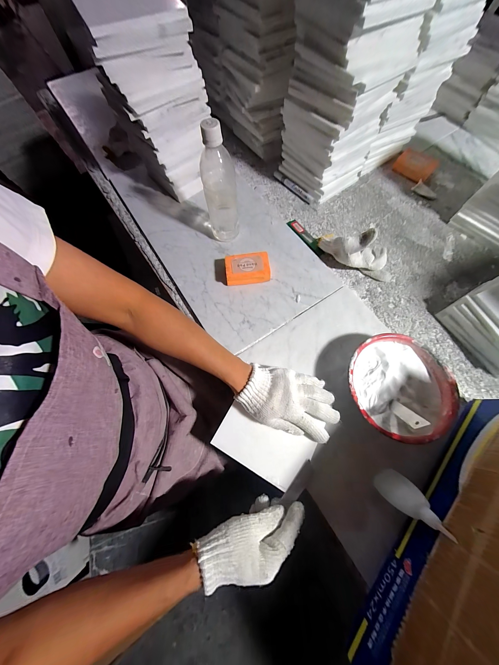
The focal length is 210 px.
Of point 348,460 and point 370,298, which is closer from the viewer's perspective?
point 348,460

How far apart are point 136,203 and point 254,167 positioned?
13.55 inches

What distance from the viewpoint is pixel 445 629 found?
0.20 meters

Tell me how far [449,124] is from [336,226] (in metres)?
0.53

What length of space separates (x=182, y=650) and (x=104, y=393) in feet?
4.08

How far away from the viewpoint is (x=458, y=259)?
19.33 inches

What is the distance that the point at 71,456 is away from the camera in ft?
0.60

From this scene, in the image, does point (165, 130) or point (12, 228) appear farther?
point (165, 130)

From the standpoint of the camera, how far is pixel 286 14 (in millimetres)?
374

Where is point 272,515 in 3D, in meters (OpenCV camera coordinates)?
(0.032, 0.256, 0.294)

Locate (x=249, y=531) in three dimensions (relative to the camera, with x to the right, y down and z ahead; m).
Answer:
(0.000, 0.255, 0.270)

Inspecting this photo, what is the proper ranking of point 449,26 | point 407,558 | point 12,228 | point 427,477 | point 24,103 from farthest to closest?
1. point 24,103
2. point 449,26
3. point 427,477
4. point 407,558
5. point 12,228

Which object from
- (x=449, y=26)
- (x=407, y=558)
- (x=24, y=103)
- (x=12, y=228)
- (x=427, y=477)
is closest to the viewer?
(x=12, y=228)

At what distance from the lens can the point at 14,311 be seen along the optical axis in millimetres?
154

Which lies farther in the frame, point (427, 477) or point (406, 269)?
point (406, 269)

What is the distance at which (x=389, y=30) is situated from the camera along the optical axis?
319 mm

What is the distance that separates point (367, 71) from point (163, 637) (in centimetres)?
170.8

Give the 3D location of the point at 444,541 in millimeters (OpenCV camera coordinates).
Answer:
(228, 244, 247)

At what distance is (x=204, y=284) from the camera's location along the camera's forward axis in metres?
0.46

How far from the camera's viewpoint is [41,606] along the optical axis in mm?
226

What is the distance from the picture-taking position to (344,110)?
37.1 centimetres

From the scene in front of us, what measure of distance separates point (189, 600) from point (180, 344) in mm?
1183

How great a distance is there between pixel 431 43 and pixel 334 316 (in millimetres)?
508
